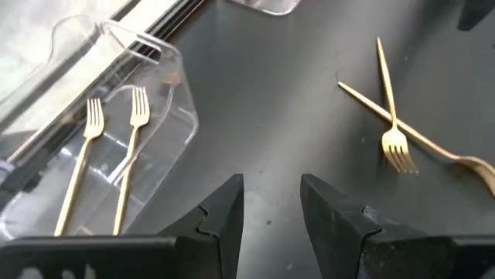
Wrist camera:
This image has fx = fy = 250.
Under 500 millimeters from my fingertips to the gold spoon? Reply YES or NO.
YES

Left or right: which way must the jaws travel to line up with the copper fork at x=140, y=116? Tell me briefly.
For the copper fork at x=140, y=116, it's left.

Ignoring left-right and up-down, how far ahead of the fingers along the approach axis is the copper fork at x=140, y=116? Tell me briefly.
The copper fork at x=140, y=116: 225 millimeters.

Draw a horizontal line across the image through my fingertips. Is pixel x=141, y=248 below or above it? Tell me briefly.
Pixel x=141, y=248 appears below the fingertips in the image.

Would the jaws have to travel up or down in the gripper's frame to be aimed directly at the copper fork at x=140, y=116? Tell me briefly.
You'd move down.

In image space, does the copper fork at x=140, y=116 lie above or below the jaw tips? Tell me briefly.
The copper fork at x=140, y=116 appears above the jaw tips in the 2D image.

